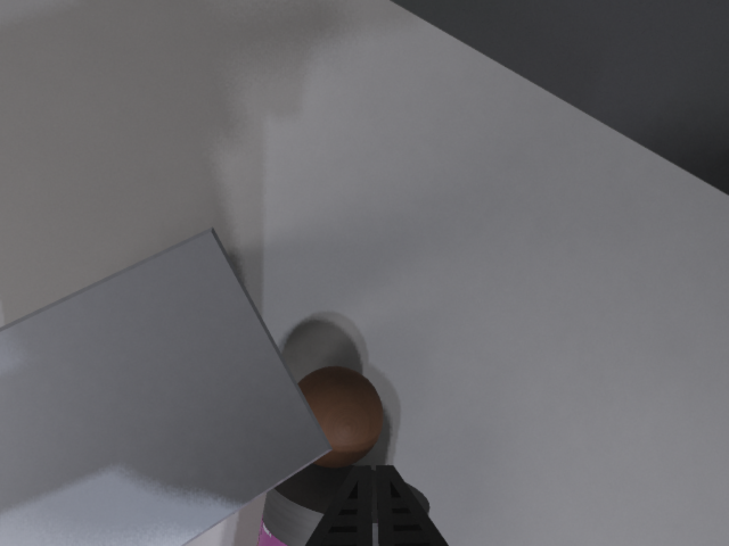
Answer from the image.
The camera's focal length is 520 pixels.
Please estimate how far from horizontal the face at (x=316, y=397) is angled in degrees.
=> 50 deg.
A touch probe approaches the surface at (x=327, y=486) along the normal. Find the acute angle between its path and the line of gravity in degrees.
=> 90 deg.
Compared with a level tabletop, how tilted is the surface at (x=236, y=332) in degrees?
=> 0 deg.
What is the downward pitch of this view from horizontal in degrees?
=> 72 deg.
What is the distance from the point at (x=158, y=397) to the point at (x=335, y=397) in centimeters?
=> 11 cm.
